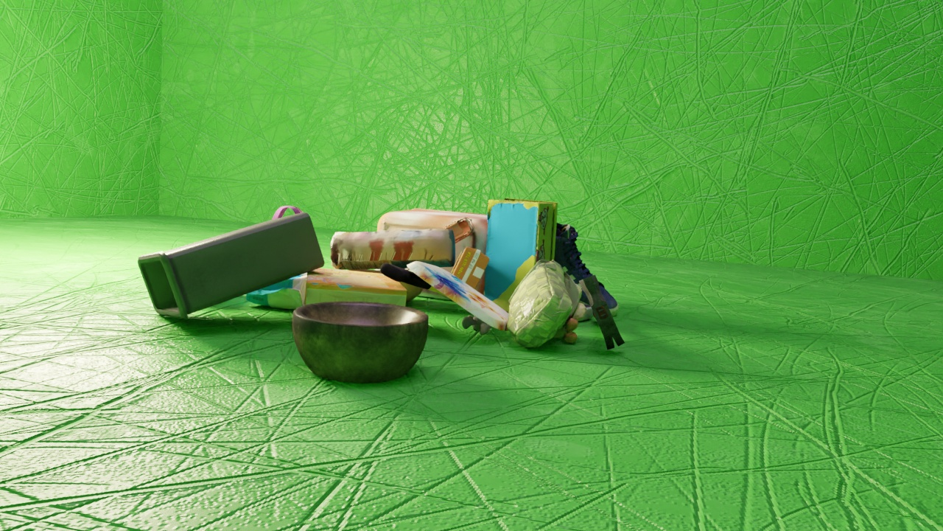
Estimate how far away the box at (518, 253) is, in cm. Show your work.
Opposite edges: (512, 199), (506, 310)
True size ~ 21.6 cm
Apparent size = sqrt((512 - 506)**2 + (310 - 199)**2) = 111 px
Focal length ~ 680 px
Depth = focal length * true size / apparent size = 680 * 21.6 / 111 = 132.3 cm
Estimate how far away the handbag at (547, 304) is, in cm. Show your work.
Opposite edges: (566, 273), (516, 342)
True size ~ 13.2 cm
Apparent size = sqrt((566 - 516)**2 + (342 - 273)**2) = 85 px
Depth = focal length * true size / apparent size = 680 * 13.2 / 85 = 105.6 cm
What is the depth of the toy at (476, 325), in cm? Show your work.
Opposite edges: (462, 320), (490, 329)
True size ~ 4.7 cm
Apparent size = sqrt((490 - 462)**2 + (329 - 320)**2) = 29 px
Depth = focal length * true size / apparent size = 680 * 4.7 / 29 = 110.2 cm
